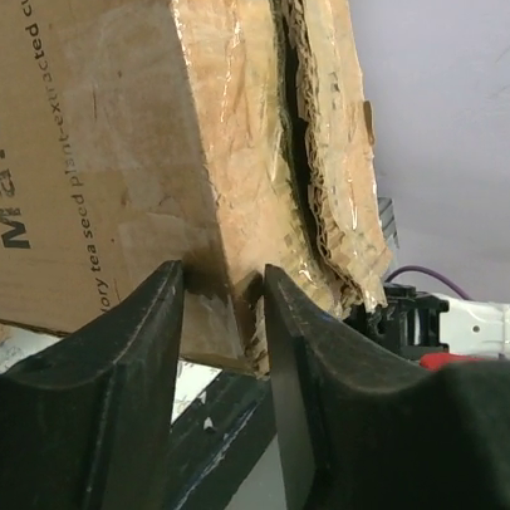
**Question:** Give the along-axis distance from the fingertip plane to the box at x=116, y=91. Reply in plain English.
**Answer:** Still 3.9 centimeters.

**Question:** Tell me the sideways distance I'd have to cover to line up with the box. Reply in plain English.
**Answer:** Something like 3.2 centimeters to the left.

